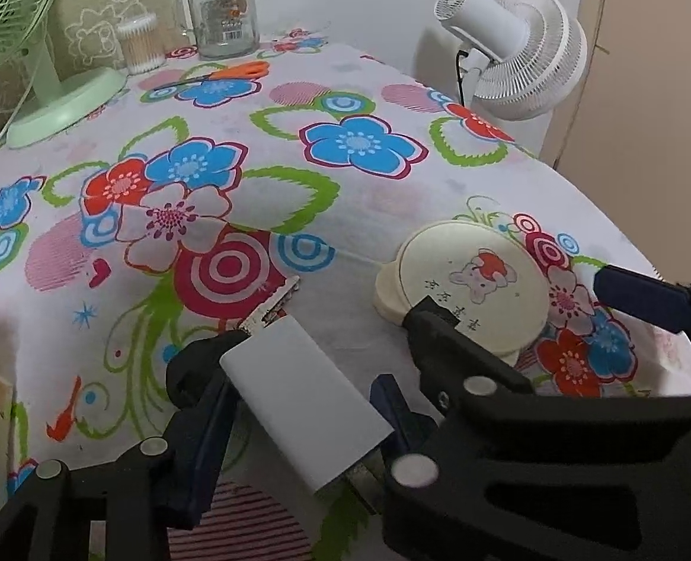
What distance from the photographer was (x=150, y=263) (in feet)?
0.537

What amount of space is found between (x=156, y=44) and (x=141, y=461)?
49.3 centimetres

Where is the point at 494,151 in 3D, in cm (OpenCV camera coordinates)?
(11.1, -9.3, 23.9)

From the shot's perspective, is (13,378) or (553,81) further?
(553,81)

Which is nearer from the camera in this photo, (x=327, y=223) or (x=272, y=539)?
(x=272, y=539)

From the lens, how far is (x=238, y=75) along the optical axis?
0.320m

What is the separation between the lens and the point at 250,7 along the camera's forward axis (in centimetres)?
33.2

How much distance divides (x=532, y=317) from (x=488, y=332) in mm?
25

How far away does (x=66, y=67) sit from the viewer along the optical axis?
13.47 inches

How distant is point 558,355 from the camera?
0.464 feet

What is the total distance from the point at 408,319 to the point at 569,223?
5.50 inches

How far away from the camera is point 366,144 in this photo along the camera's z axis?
23.3 centimetres

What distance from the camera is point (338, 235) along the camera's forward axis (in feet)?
0.584

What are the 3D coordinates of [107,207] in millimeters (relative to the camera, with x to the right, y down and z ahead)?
(-147, -47, 190)

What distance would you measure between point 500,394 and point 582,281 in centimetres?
14.0

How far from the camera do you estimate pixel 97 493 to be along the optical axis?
2.16 inches

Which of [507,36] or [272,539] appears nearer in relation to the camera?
[272,539]

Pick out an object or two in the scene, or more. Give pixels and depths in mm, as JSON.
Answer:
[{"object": "cotton swab tub", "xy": [140, 44], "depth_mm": 337}, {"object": "case", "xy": [469, 287], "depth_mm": 151}, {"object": "white rectangular block", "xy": [303, 405], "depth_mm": 88}, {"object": "flowered tablecloth", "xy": [357, 204], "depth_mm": 193}]
